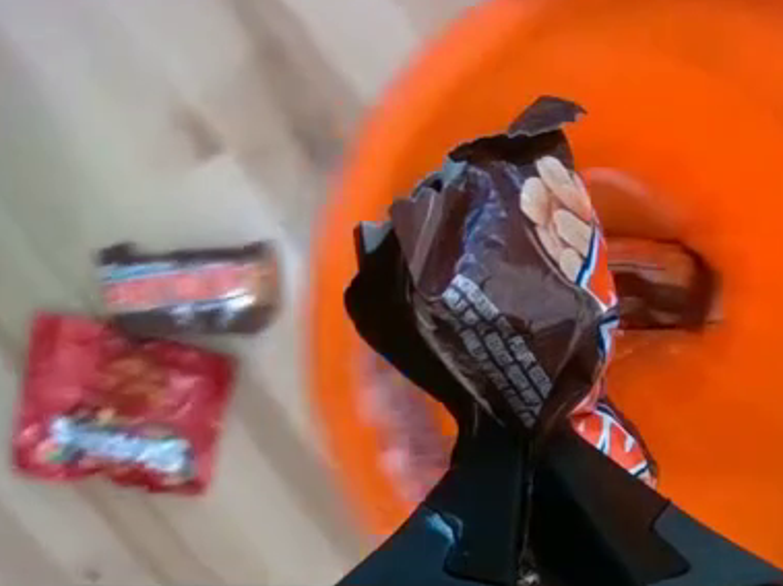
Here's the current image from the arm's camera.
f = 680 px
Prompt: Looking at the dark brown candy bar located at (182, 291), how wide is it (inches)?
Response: ~1.3 inches

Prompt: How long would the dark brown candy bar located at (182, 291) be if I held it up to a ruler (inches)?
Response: ~2.6 inches

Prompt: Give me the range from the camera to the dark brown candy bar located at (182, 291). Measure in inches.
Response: ~10.2 inches

